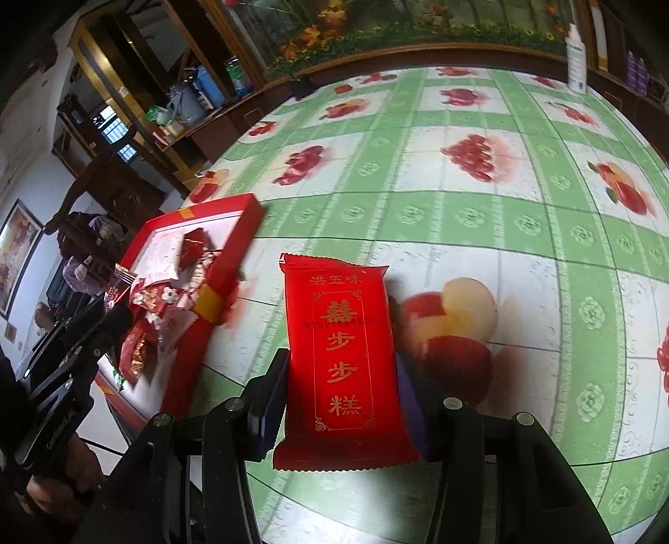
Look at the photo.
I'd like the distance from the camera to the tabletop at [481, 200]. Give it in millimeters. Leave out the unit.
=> 181
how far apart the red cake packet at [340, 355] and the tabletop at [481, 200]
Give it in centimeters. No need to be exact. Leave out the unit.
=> 17
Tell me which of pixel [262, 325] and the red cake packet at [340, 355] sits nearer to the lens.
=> red cake packet at [340, 355]
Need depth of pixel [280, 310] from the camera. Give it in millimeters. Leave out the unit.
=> 194
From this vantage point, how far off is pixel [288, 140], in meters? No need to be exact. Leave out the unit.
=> 0.37
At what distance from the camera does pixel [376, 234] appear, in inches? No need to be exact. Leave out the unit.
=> 8
